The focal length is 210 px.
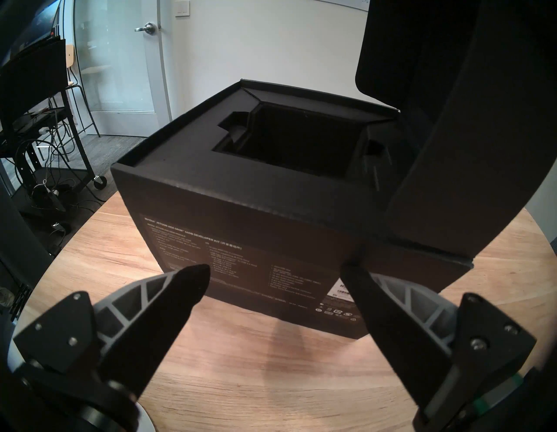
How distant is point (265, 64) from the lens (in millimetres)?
1582

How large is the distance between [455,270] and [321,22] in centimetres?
189.0

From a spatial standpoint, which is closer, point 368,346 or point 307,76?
point 368,346

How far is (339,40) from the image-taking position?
1.415 meters

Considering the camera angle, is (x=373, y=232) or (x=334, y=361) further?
(x=334, y=361)

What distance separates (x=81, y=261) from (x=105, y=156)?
2047 millimetres

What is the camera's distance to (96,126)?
6.300 ft

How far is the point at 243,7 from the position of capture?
1.311 metres

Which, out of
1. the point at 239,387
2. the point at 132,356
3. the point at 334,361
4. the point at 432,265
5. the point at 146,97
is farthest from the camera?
the point at 146,97

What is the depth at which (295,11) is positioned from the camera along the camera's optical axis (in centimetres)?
131.1

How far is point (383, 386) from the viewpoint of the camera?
0.551ft

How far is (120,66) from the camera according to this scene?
5.143ft

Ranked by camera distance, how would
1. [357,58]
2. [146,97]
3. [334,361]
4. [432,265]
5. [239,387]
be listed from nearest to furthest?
[432,265], [239,387], [334,361], [357,58], [146,97]

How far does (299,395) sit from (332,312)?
8.2 centimetres

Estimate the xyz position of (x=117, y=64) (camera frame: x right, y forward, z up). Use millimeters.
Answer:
(-1416, 1553, 1304)

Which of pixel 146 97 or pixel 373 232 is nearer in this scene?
pixel 373 232

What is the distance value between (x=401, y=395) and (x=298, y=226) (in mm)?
211

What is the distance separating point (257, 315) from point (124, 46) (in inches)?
91.74

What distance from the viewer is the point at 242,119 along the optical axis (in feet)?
0.603

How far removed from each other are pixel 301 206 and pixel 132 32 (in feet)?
7.459

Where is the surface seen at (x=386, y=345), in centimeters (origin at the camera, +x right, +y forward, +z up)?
(3.9, 6.7, -4.8)

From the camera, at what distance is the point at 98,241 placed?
0.247 metres

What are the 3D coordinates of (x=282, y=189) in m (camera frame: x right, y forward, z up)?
(0.004, 0.104, 0.010)
